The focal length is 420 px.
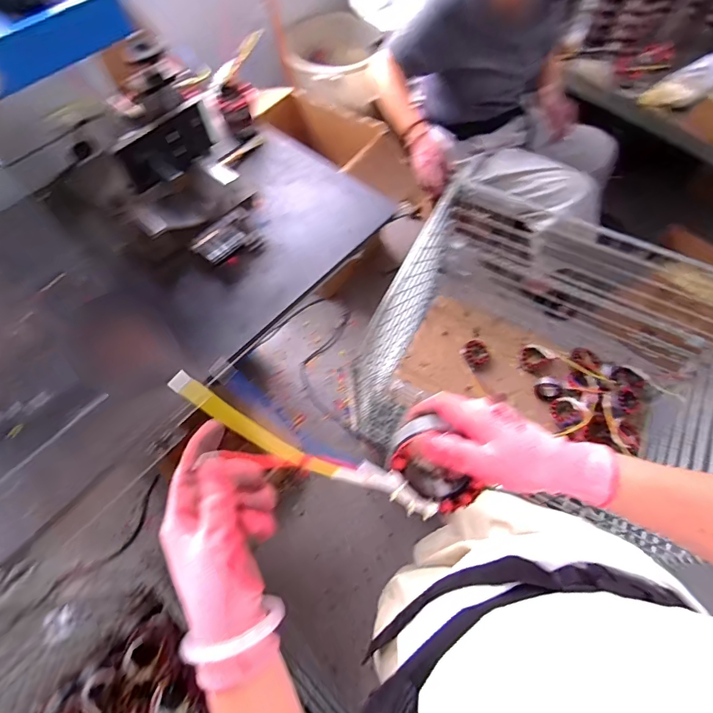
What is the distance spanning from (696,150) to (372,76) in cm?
99.8

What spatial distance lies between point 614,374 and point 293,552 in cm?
108.4

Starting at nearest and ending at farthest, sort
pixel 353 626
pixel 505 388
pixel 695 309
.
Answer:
pixel 695 309, pixel 353 626, pixel 505 388

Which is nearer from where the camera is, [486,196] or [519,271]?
[486,196]

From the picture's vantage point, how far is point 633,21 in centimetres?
131.9

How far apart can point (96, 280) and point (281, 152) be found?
0.45m

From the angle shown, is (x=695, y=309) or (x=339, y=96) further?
(x=339, y=96)

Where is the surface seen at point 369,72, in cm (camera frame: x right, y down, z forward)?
(3.4, -74.3, 110.2)

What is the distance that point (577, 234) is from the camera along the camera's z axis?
1.10m

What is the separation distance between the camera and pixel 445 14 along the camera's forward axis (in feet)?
3.36

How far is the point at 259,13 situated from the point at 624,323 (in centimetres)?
163.3

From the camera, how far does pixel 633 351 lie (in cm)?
127.5

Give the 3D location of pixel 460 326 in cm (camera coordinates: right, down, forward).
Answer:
(36.6, -10.4, 148.3)

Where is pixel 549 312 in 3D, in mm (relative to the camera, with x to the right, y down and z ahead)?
(605, -139, 1323)

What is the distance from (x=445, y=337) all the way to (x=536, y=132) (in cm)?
67.9

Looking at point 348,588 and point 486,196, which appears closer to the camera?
point 486,196

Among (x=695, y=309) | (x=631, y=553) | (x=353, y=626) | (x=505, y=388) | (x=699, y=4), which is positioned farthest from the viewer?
(x=699, y=4)

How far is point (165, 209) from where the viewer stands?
743 millimetres

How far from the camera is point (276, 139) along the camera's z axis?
2.995 ft

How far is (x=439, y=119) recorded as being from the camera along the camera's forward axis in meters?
1.24

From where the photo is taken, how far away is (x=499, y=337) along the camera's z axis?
4.921 feet

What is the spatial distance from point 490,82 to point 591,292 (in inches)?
25.38

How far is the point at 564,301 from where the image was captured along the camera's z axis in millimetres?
1269
